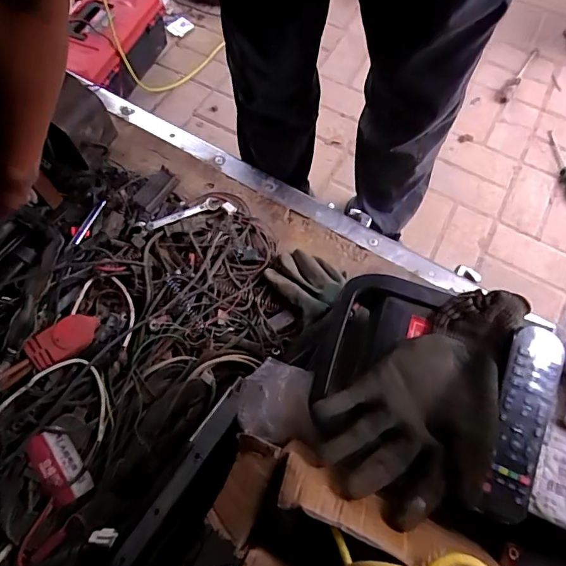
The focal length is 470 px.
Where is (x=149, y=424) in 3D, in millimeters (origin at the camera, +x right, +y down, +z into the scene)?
(-170, 176, 606)

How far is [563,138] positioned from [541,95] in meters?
0.152

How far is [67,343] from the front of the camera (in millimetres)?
606

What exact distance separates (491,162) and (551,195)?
16.1cm

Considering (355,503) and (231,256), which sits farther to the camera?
(231,256)

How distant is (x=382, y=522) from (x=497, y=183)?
1.037m

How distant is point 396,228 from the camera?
94.6 cm

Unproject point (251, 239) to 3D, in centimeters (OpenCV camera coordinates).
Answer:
(-5.1, -7.0, 74.0)

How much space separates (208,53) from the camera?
1.363 m

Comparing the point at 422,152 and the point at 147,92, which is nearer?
the point at 422,152

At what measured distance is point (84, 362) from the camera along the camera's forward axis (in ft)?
2.000

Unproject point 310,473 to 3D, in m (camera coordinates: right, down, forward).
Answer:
(0.020, 0.140, 0.363)

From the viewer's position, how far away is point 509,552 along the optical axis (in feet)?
1.546

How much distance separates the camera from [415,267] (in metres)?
0.745

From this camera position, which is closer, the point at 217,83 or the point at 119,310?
the point at 119,310

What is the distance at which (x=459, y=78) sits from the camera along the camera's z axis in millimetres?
592

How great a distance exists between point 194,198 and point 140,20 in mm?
704

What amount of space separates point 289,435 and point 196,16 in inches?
53.31

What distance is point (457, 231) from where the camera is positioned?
1.121m

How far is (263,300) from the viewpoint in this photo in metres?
0.707

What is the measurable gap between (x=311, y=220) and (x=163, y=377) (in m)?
0.333

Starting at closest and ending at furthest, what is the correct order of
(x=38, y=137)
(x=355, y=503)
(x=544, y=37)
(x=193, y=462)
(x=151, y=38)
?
1. (x=355, y=503)
2. (x=38, y=137)
3. (x=193, y=462)
4. (x=151, y=38)
5. (x=544, y=37)

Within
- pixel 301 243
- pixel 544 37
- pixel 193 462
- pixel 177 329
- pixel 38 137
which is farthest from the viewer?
pixel 544 37
